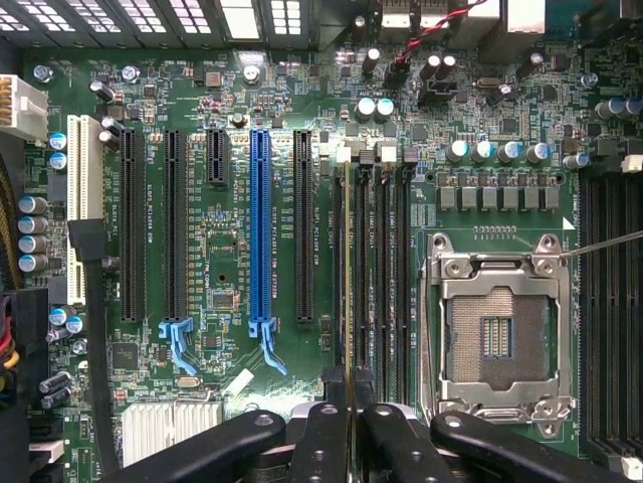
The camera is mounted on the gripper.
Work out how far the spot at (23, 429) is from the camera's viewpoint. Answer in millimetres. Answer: Somewhere near 167 mm.
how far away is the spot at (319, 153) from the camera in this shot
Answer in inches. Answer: The camera is 7.7 in from the spot at (319, 153).
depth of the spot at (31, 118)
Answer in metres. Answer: 0.179 m.
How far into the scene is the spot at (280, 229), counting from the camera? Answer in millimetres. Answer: 196 mm.
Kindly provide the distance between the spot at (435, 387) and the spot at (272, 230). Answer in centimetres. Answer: Just about 11.2 cm.
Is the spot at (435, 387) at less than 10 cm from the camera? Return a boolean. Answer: False
